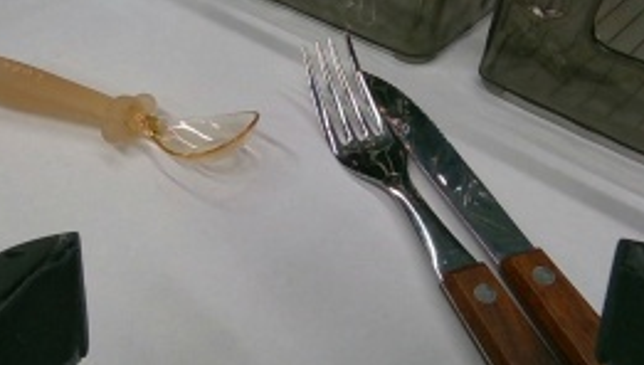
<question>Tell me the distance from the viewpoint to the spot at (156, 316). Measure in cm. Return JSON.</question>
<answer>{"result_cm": 15}</answer>
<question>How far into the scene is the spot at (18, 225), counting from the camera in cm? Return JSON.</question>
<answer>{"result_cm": 17}</answer>
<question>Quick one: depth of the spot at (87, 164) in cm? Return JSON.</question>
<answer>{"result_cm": 19}</answer>
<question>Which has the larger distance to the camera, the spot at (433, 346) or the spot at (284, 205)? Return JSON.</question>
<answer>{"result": "spot at (284, 205)"}</answer>
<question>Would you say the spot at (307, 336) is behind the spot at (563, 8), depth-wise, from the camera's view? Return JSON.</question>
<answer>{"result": false}</answer>
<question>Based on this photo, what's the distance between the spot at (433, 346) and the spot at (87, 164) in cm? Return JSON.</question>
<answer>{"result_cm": 13}</answer>
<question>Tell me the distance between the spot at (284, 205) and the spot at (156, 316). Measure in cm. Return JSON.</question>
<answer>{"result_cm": 5}</answer>
